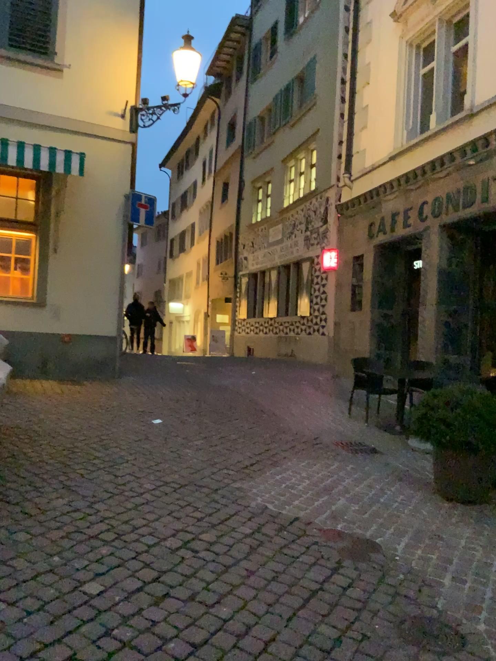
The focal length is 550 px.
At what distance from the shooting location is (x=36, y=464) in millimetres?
4102

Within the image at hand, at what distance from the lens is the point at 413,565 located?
311 cm

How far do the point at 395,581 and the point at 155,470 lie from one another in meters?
2.06

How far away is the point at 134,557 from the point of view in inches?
112

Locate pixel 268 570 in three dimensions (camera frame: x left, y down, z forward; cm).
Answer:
(-11, 130, 288)

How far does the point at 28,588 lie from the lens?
2453 mm

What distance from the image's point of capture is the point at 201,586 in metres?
2.66

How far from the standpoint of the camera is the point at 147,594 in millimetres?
2539

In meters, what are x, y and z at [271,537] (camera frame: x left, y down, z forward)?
(-0.15, 1.29, 3.30)

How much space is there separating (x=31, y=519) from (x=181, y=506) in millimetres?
932

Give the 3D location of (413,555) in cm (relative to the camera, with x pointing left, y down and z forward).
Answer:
(-98, 137, 324)

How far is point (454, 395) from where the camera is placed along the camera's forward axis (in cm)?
440

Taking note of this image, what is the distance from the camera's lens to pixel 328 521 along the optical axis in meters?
3.63

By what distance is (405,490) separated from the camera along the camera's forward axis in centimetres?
442
